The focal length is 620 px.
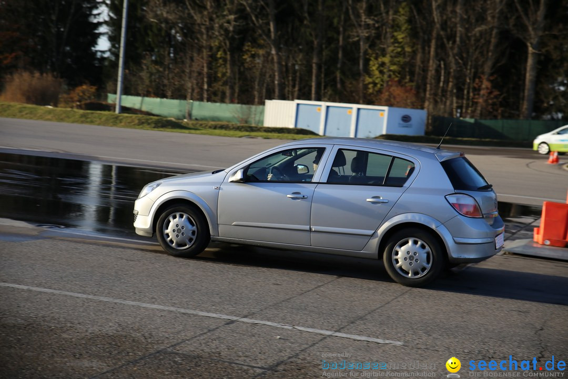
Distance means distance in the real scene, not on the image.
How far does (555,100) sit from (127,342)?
2261 inches

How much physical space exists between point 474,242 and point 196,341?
3.37 meters

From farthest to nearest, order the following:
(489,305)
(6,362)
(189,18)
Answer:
(189,18) > (489,305) > (6,362)

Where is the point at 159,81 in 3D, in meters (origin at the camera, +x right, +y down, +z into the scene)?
(-12.64, -10.94, 63.22)

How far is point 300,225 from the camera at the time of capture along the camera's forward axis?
726 centimetres

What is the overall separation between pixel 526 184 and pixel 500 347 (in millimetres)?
15054

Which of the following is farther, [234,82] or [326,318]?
[234,82]

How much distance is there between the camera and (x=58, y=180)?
13992mm

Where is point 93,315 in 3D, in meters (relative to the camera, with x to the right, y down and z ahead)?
(-1.65, 1.09, 5.41)

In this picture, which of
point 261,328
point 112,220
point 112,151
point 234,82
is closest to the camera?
point 261,328

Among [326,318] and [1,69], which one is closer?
[326,318]

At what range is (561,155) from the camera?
3572 centimetres

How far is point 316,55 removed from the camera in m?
55.2

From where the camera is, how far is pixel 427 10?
57250 mm

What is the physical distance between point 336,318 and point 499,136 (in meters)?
45.4

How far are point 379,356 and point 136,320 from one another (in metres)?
2.07

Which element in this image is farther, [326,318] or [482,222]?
[482,222]

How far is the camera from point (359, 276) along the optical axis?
7469 mm

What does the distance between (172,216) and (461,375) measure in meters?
4.36

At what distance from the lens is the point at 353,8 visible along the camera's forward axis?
2170 inches

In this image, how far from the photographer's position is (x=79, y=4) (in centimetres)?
7219

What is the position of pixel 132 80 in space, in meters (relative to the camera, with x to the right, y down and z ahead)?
(-15.67, -11.21, 64.50)

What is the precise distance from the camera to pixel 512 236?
10539 mm
